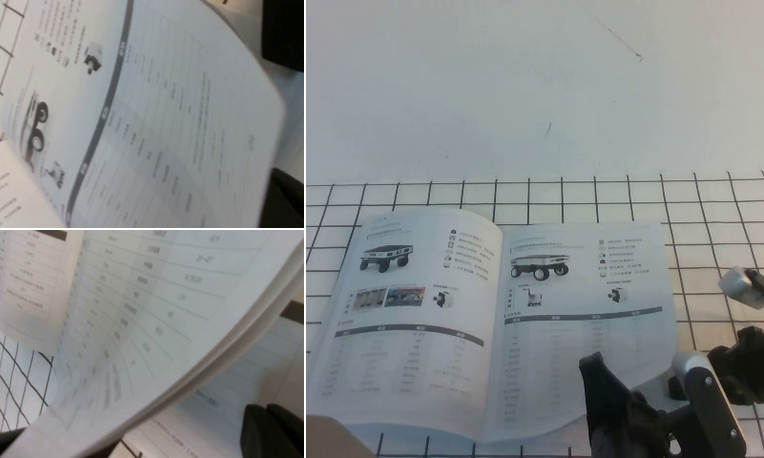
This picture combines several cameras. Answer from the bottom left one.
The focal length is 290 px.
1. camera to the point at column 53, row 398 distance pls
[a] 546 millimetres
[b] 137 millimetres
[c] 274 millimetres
c
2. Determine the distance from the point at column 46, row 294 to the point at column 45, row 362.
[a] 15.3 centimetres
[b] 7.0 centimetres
b
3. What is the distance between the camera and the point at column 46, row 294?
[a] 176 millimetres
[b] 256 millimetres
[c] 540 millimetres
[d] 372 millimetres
b
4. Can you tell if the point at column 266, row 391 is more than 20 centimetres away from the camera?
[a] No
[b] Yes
a
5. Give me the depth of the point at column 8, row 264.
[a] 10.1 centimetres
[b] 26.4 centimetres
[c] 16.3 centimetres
b
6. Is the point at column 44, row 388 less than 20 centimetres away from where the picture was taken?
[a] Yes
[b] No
b
